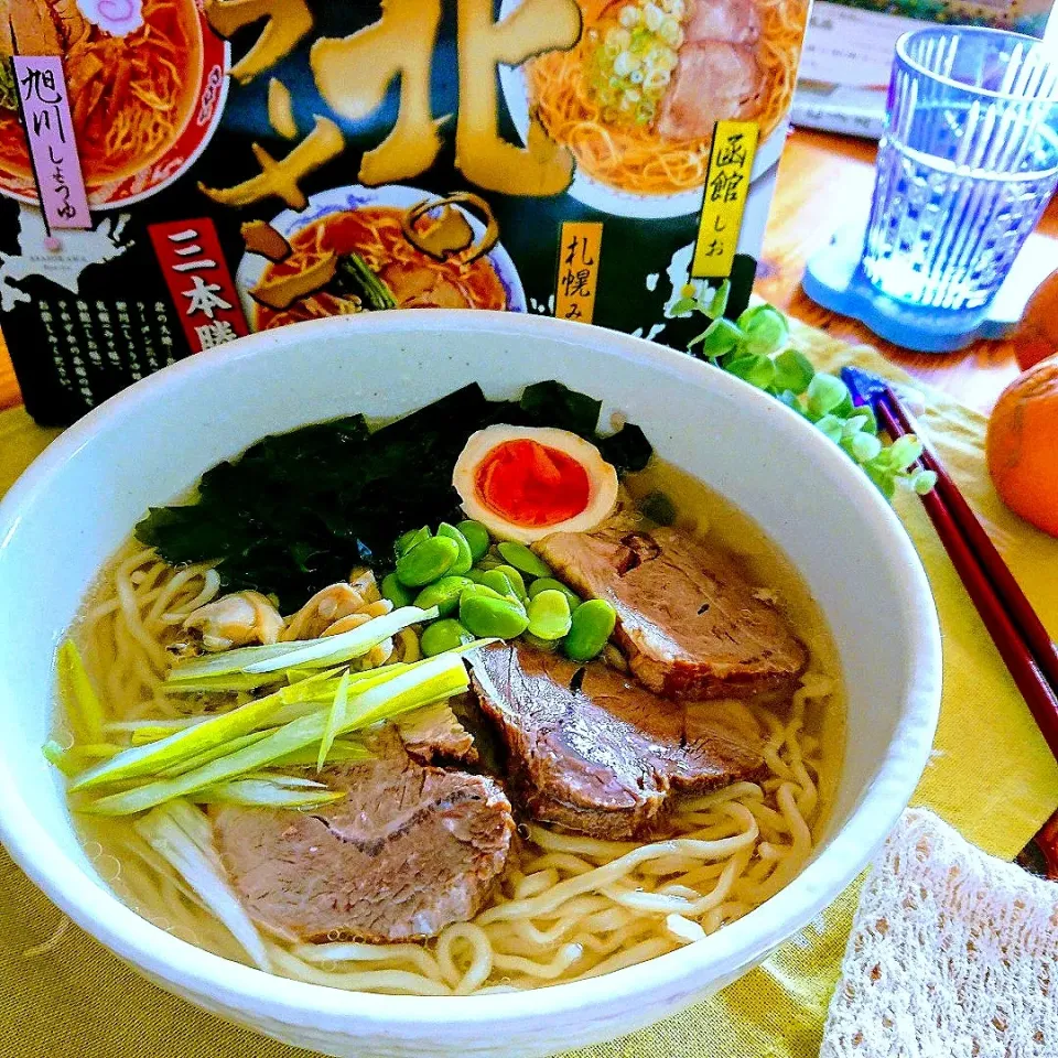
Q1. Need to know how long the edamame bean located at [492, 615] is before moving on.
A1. About 0.6 inches.

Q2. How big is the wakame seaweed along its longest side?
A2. I'd put the wakame seaweed at 4.7 inches.

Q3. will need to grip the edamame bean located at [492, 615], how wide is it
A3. Close to 0.4 inches.

